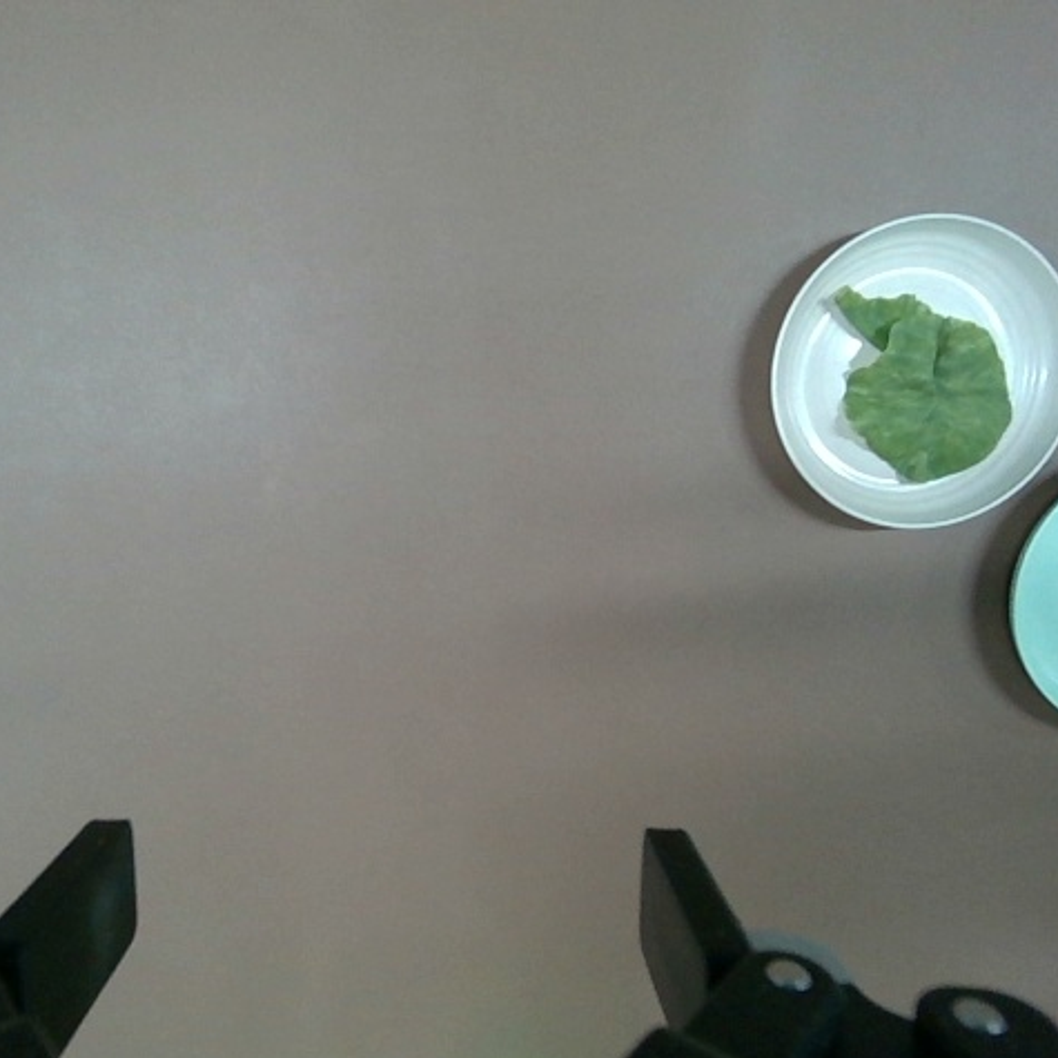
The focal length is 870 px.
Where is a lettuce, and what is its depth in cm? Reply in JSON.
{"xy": [929, 384], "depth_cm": 55.5}
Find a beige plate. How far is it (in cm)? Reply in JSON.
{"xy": [1012, 279], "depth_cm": 55.0}
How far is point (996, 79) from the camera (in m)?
0.545
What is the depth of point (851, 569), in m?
0.592
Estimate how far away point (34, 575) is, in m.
0.595
